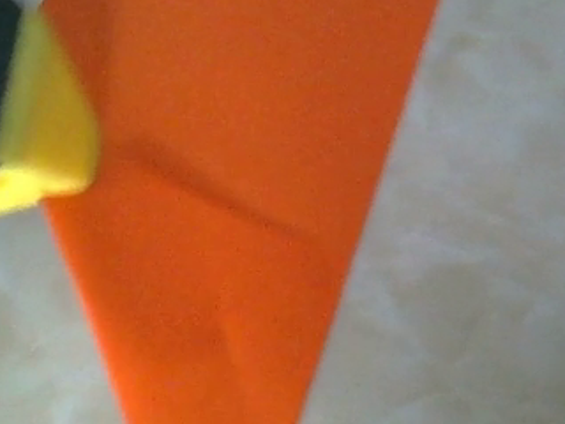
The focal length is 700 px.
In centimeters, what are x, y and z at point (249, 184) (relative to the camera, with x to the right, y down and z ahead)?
(-0.9, -0.8, 19.9)

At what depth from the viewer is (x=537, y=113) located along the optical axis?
0.192 metres

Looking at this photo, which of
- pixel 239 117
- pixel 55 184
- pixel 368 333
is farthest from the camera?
pixel 239 117

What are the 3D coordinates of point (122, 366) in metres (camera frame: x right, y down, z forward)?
(-0.042, 0.041, 0.189)

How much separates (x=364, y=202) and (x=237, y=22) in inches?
2.81

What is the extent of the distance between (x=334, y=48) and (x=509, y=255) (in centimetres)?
8.1

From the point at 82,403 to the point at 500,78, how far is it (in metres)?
0.147

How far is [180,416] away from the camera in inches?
7.14

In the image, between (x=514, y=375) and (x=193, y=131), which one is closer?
(x=514, y=375)

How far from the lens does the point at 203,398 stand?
0.182 meters

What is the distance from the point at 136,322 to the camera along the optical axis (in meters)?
0.191

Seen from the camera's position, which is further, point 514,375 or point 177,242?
point 177,242

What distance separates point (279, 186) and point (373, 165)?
0.027 meters

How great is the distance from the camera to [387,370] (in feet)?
0.580

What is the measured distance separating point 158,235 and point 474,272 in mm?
87

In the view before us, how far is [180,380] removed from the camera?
0.603 ft

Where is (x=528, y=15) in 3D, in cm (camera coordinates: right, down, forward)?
(7.4, -6.0, 20.3)

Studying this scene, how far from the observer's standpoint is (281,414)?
178 millimetres

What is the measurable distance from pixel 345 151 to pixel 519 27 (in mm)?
65

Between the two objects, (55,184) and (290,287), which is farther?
(290,287)

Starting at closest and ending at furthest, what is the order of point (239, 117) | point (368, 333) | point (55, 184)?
point (55, 184) < point (368, 333) < point (239, 117)

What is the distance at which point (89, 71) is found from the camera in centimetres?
22.1

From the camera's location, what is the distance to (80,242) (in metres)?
0.202
